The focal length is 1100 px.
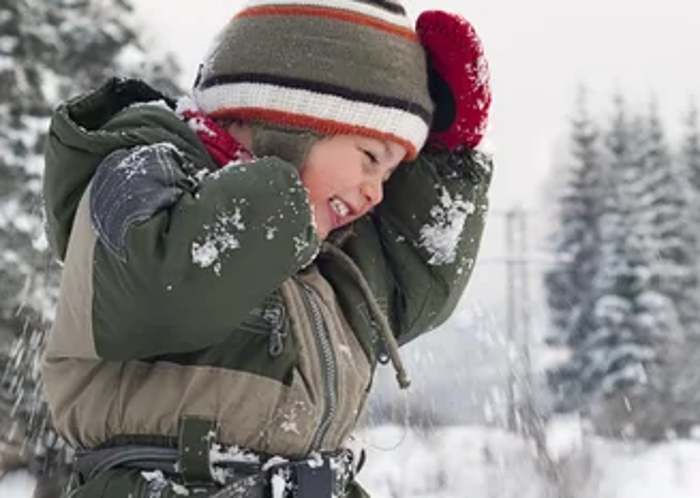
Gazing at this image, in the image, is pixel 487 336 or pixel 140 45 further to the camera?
pixel 140 45

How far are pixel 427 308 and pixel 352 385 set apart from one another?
452 millimetres

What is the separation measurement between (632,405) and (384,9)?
2915 cm

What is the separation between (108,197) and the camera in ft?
6.07

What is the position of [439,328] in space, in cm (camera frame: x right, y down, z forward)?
(22, 20, 273)

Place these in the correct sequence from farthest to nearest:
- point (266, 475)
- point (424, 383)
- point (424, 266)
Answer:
point (424, 383)
point (424, 266)
point (266, 475)

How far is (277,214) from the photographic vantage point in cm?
186

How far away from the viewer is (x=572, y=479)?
70.0ft

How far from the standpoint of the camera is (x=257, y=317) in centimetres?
201

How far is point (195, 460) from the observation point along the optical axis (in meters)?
1.93

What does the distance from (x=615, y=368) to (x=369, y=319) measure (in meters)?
31.8

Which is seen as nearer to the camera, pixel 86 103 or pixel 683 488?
pixel 86 103

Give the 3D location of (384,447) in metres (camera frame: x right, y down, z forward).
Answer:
(0.08, 0.48, 2.65)

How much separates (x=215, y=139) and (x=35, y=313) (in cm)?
102

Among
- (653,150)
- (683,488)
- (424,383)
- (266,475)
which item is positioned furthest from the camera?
(653,150)

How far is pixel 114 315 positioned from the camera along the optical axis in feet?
6.11

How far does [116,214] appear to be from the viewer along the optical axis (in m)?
1.83

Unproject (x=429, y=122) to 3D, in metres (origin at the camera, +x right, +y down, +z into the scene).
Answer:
(0.17, -0.27, 2.37)

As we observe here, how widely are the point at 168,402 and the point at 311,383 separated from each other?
264mm

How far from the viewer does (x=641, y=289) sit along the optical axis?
33.0 m

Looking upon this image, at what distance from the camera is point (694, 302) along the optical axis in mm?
34629

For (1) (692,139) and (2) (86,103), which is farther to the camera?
(1) (692,139)

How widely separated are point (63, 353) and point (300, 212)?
501 millimetres
